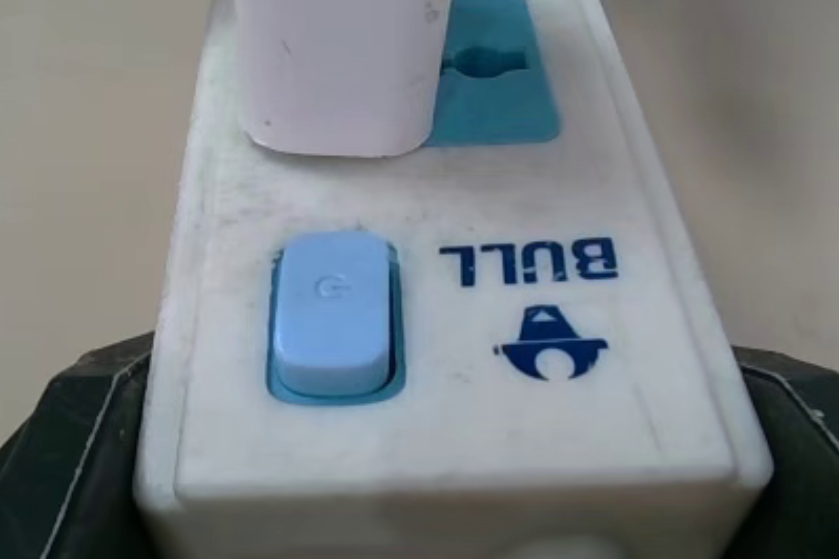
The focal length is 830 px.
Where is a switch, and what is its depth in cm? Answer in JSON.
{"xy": [333, 282], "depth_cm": 8.0}
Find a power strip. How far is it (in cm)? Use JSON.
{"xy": [566, 438], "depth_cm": 7.1}
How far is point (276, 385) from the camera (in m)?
0.076
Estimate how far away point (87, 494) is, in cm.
6.4
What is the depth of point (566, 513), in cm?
7.1
